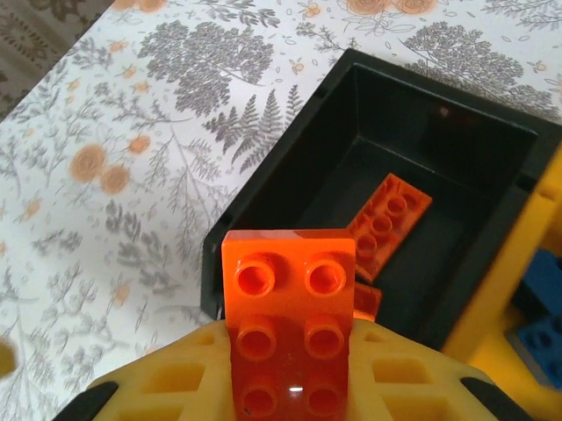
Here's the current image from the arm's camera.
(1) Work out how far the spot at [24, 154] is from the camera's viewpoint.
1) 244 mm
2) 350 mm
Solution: 2
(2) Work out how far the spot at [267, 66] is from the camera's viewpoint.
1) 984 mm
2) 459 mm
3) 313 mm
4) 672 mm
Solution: 3
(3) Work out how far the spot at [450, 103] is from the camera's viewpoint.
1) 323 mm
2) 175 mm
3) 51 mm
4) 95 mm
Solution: 2
